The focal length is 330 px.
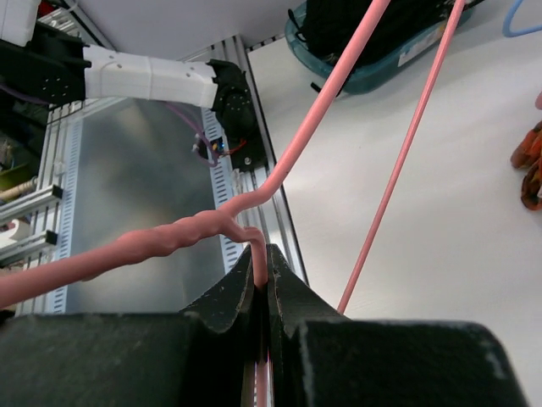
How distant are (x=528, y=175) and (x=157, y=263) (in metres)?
0.592

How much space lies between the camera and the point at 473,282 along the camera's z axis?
0.443 metres

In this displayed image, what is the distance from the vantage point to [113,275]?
2.083ft

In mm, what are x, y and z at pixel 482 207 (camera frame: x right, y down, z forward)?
(308, 1, 478)

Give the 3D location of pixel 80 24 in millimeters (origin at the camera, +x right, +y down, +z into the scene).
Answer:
(-409, -390, 703)

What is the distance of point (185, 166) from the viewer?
69.3 centimetres

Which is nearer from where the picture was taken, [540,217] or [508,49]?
[540,217]

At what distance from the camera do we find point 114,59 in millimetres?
469

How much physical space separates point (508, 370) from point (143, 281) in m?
0.642

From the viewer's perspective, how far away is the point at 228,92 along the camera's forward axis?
1.819 ft

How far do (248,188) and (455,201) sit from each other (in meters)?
0.341

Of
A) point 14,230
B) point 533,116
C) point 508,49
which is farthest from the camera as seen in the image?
point 14,230

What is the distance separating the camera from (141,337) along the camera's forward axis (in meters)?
0.032

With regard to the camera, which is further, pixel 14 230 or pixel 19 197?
pixel 19 197

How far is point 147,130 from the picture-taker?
78.1cm

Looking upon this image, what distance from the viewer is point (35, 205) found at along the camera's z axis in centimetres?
76.2

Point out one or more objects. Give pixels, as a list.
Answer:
- wire (264, 254)

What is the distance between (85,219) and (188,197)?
257 mm
